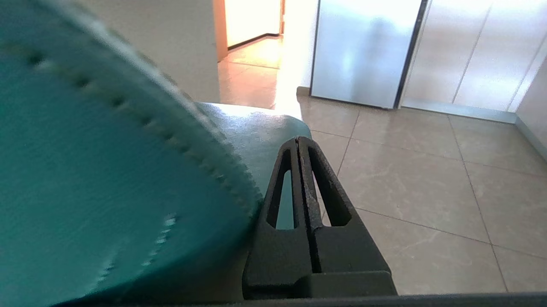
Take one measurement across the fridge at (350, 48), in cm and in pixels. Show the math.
Physical span ~ 65.6 cm
Edge pixels: (315, 45), (411, 54)
Apparent span = sqrt((411 - 315)**2 + (54 - 45)**2) = 96 px
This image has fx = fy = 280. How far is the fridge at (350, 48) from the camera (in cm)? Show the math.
Depth = focal length * physical span / apparent span = 280 * 65.6 / 96 = 191.3 cm
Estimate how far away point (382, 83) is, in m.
1.93
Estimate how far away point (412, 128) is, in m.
1.82
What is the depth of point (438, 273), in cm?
91.3
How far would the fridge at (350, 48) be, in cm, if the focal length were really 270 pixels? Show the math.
Depth = focal length * physical span / apparent span = 270 * 65.6 / 96 = 184.5 cm
